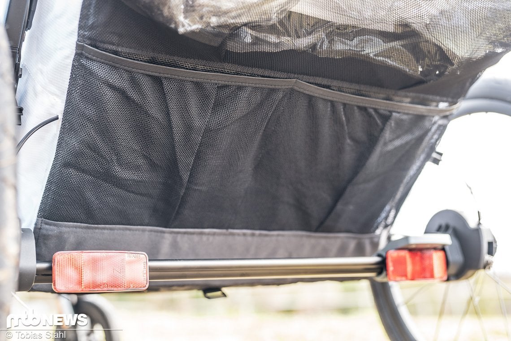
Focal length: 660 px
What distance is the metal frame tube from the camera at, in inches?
32.7 in
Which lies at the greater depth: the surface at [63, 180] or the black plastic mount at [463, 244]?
the black plastic mount at [463, 244]
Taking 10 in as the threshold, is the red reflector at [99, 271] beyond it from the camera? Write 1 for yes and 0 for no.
1
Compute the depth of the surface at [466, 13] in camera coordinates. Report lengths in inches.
29.4 in
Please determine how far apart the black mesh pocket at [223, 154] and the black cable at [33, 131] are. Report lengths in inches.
9.2 in
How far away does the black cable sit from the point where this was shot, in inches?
29.0 in
